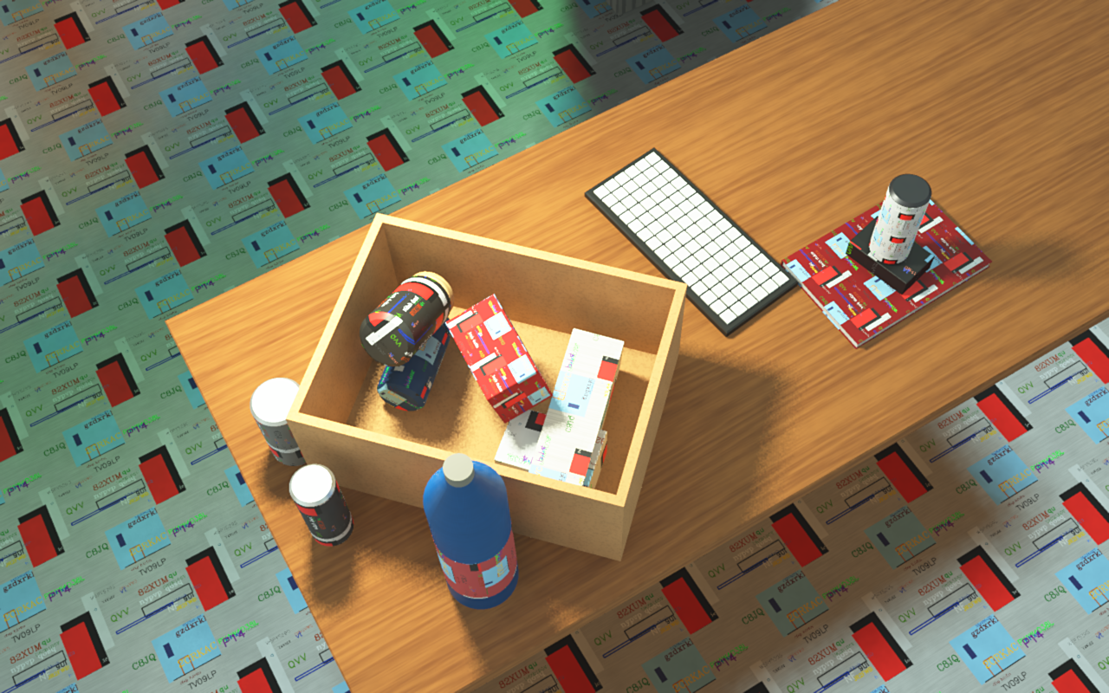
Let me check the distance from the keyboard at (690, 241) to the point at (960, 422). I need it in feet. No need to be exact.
3 feet

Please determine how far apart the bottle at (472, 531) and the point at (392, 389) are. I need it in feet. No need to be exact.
1 foot

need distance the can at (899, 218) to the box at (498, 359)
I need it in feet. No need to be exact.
2 feet

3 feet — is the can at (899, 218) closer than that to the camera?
Nope

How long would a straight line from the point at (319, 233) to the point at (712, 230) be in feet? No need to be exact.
4 feet

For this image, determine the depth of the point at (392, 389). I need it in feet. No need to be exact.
5 feet

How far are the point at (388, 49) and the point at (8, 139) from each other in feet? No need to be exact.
3 feet

